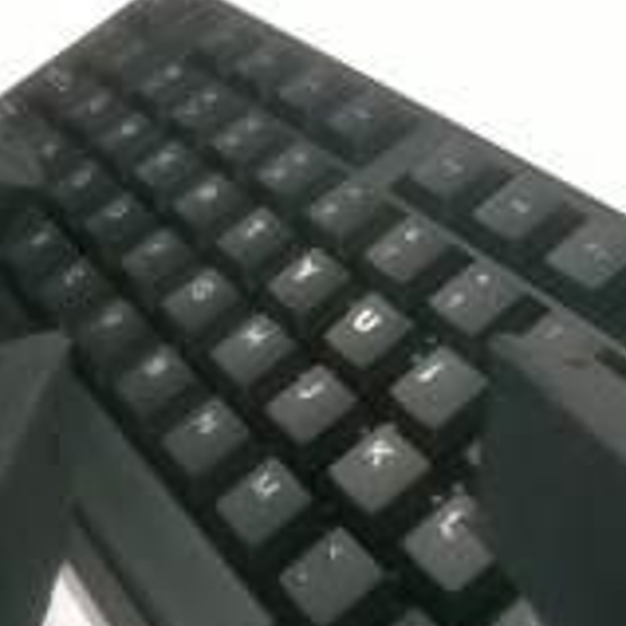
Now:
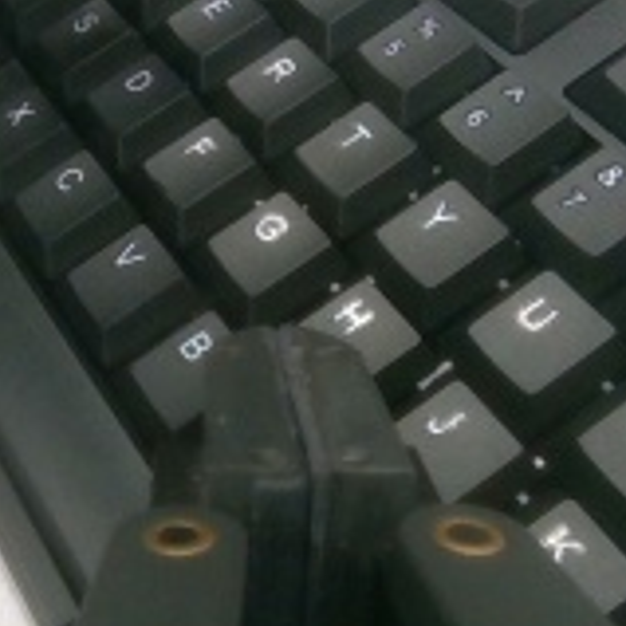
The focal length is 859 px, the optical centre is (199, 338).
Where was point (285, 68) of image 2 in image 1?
[211, 192]
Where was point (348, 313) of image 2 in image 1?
[250, 334]
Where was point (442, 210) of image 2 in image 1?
[309, 266]
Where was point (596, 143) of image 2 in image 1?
[405, 214]
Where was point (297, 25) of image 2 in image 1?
[220, 166]
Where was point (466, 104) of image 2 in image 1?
[324, 201]
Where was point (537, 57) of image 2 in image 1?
[370, 168]
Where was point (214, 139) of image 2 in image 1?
[165, 241]
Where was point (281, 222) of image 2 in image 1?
[208, 286]
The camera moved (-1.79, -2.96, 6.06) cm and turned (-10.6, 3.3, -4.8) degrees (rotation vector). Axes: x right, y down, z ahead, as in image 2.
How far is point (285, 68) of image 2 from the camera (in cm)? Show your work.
In image 1: (211, 192)
Lens distortion: small
Corrected for the turn = (211, 192) rotated by (10.6, -3.3, 4.8) degrees = (180, 21)
Disparity in x = 180 - 285 = -105 px
Pixels from centre = 180 - 199 = -19 px
Depth = (focal length * move right - pixels from centre * move ahead) / disparity = (859 * (-1.79) - (-19) * 6.06) / (-105) = (-1537.61 - (-115.14)) / (-105) = -1422.47 / (-105) = 13.5 cm
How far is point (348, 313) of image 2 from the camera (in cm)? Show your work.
In image 1: (250, 334)
Lens distortion: small
Corrected for the turn = (250, 334) rotated by (10.6, -3.3, 4.8) degrees = (208, 176)
Disparity in x = 208 - 348 = -140 px
Pixels from centre = 208 - 199 = 9 px
Depth = (focal length * move right - pixels from centre * move ahead) / disparity = (859 * (-1.79) - 9 * 6.06) / (-140) = (-1537.61 - 54.54) / (-140) = -1592.15 / (-140) = 11.4 cm
